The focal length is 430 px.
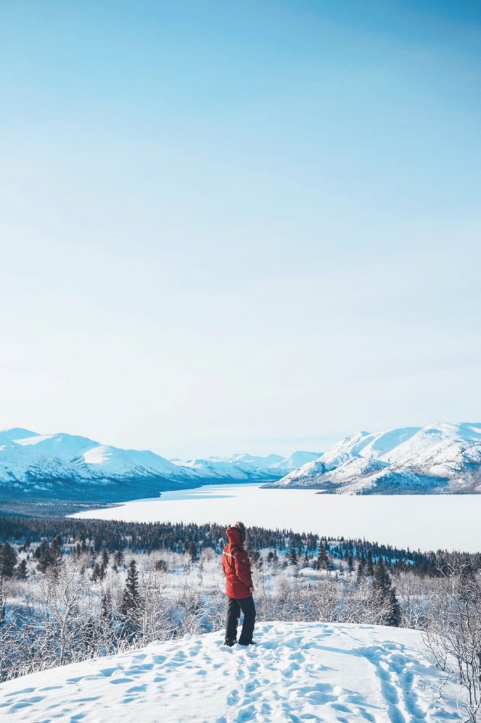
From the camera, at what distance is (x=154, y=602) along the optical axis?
36344mm

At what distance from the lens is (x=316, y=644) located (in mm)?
11617

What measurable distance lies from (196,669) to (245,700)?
6.75ft

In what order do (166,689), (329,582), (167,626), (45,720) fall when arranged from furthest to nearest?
1. (329,582)
2. (167,626)
3. (166,689)
4. (45,720)

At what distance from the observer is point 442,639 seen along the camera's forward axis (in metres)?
10.9

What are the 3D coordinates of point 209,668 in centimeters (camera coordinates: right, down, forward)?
(-69, 694, 977)

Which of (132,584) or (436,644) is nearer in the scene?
(436,644)

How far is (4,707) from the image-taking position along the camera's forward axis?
7566mm

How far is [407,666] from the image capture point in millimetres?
10062

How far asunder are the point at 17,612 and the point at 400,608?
182ft

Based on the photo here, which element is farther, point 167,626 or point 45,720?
point 167,626

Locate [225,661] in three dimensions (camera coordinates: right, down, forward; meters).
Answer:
(-0.36, 7.12, 10.27)

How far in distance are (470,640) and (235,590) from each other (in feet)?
18.1

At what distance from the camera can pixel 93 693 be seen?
820 centimetres

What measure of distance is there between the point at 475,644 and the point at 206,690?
537cm

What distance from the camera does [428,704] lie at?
8.17 metres

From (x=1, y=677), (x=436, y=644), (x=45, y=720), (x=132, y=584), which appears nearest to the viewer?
(x=45, y=720)

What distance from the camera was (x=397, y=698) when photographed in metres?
8.45

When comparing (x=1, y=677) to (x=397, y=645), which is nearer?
(x=397, y=645)

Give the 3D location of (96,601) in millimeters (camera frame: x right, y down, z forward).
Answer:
(-22142, 36939, 66750)

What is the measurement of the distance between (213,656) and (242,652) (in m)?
0.82

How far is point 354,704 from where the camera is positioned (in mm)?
8078

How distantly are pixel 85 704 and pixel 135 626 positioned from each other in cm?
5853
